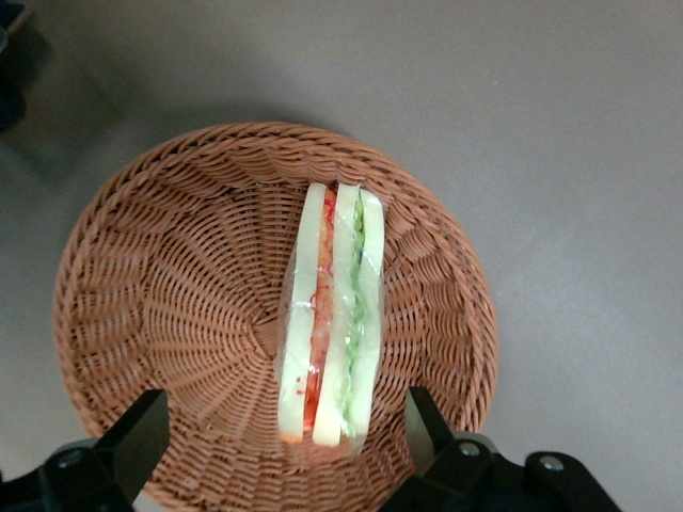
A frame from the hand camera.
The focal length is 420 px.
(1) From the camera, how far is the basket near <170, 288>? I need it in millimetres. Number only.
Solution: 305
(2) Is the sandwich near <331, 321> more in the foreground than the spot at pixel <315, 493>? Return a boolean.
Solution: True
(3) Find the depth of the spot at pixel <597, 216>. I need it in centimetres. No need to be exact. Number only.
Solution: 29
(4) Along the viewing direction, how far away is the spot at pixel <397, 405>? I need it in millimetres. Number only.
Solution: 313
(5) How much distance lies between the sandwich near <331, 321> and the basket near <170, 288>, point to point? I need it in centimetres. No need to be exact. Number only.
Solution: 16
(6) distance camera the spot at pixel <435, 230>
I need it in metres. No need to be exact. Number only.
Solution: 0.24
